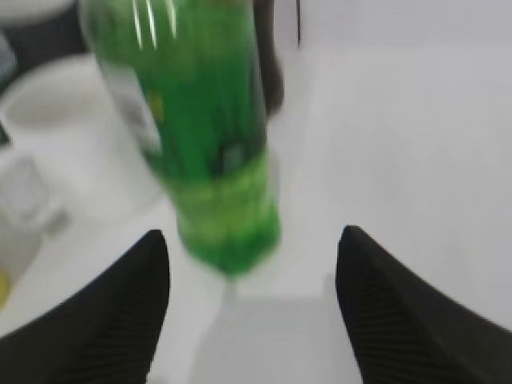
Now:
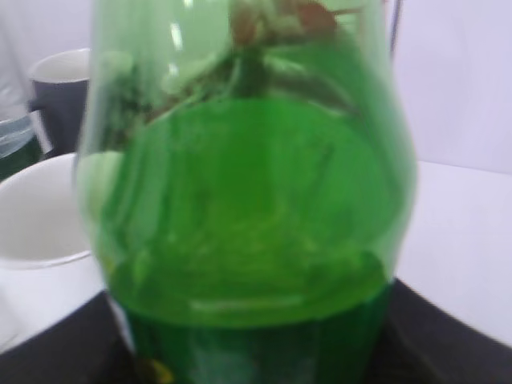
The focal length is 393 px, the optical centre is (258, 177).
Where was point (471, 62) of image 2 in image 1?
out of view
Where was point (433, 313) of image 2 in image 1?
on the gripper
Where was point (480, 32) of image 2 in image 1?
out of view
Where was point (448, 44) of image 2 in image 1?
out of view
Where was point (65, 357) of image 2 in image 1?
on the gripper
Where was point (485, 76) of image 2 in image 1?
out of view
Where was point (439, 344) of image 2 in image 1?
on the gripper
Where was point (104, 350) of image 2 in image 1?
on the gripper
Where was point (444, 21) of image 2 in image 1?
out of view
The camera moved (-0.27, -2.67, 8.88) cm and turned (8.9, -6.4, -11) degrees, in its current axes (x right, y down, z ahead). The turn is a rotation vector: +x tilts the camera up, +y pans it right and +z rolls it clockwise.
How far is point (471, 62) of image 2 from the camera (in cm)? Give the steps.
Same point in image 1: out of view, so can't triangulate
Estimated depth ~ 33.9 cm
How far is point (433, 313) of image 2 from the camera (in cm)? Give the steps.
Same point in image 1: it moves with the camera, so can't triangulate
Estimated depth ~ 7.6 cm
